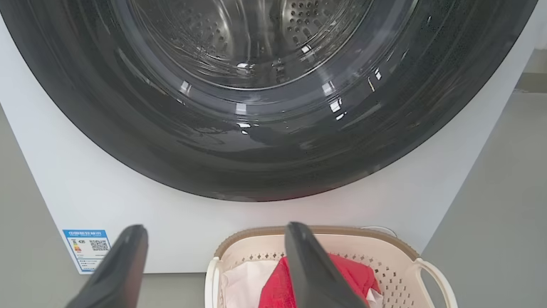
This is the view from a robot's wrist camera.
nearest to cam (pixel (278, 116)|pixel (17, 194)): Pixel (278, 116).
nearest to cam (pixel (392, 261)|pixel (412, 23)): Pixel (412, 23).
nearest to cam (pixel (33, 222)|pixel (367, 70)): Pixel (367, 70).
pixel (452, 80) camera depth: 37 cm.
